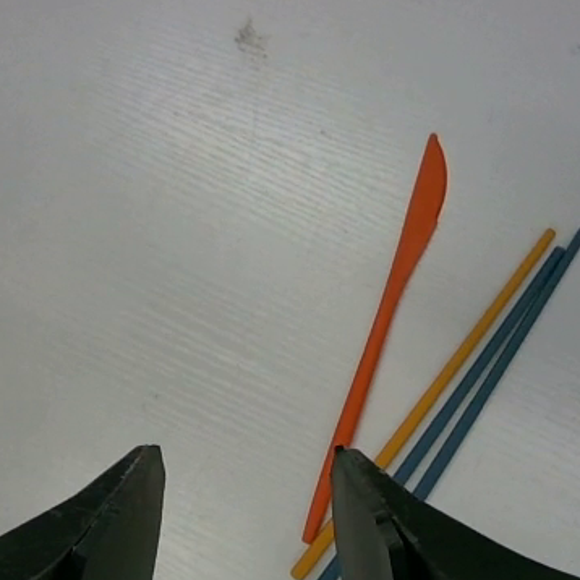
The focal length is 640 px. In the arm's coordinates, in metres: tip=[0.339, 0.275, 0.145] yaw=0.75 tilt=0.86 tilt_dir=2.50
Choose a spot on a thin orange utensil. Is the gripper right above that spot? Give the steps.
Thin orange utensil: pixel (431, 183)
Spot straight below the gripper: (314, 414)
Gap right in the image ~ 0.052 m
Gap up in the image ~ 0.101 m
Image right, in the arm's axes = (cos(yaw), sin(yaw)) = (cos(0.75), sin(0.75)) = (0.732, 0.682)
Image up, in the arm's axes = (-sin(yaw), cos(yaw)) = (-0.682, 0.732)
Move = gap right * image right + gap up * image up = 0.052 * (0.732, 0.682) + 0.101 * (-0.682, 0.732) = (-0.031, 0.109) m
New position = tip + move = (0.339, 0.275) + (-0.031, 0.109) = (0.308, 0.384) m
Length of the move = sqrt((-0.031)**2 + 0.109**2) = 0.113 m
Lined up (within 0.02 m)? 0.113 >= 0.02, so no
